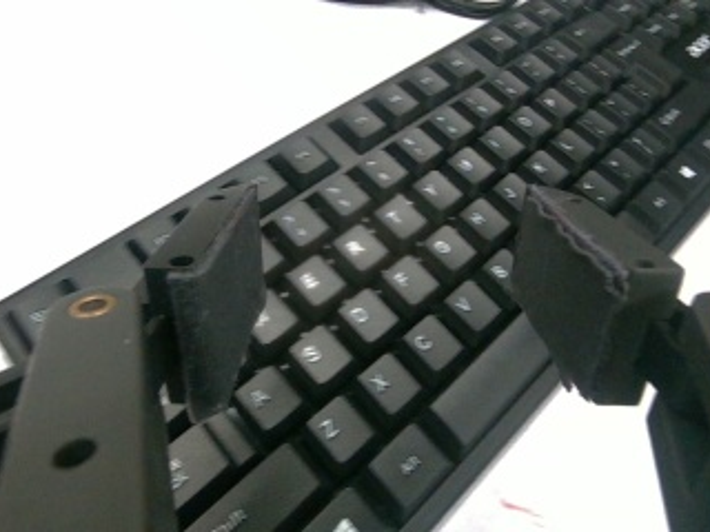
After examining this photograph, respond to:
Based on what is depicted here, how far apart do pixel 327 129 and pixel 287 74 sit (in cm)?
5.9

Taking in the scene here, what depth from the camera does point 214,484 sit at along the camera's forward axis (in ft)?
0.40

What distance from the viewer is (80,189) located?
0.589ft

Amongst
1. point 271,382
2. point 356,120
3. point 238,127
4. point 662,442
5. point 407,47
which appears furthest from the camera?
point 407,47

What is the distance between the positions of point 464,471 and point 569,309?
0.07 metres

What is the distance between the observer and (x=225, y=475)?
0.12 m

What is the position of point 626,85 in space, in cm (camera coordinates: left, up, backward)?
(-12.2, 8.1, -21.3)

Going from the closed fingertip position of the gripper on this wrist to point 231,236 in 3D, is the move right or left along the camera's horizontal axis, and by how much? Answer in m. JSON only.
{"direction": "left", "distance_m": 0.028}

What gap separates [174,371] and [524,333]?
4.32 inches

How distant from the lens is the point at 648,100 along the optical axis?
8.24 inches

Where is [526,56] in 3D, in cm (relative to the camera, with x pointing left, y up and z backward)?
(-7.6, 9.3, -21.2)

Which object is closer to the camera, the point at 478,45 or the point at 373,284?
the point at 373,284

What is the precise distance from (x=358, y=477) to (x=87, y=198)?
0.14 metres

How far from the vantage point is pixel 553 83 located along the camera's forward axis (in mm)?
211

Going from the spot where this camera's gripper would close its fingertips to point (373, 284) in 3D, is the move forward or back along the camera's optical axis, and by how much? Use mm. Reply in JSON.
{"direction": "forward", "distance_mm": 49}

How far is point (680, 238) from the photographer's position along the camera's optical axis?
183 millimetres

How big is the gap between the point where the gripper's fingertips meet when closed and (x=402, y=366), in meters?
0.05

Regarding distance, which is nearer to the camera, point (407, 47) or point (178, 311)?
point (178, 311)

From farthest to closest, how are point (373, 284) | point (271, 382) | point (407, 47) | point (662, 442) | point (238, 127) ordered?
point (407, 47), point (238, 127), point (373, 284), point (271, 382), point (662, 442)

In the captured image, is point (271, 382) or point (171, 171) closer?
point (271, 382)

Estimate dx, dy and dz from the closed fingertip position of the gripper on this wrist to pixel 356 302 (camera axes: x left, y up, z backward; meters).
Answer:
(0.005, -0.016, -0.040)

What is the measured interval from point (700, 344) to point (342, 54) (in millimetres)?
210

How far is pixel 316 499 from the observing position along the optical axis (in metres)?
0.12

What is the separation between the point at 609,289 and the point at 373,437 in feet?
0.25

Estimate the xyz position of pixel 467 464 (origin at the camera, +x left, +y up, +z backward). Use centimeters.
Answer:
(-3.1, -5.6, -13.4)

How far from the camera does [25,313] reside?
13.5 centimetres

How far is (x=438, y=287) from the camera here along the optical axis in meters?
0.15
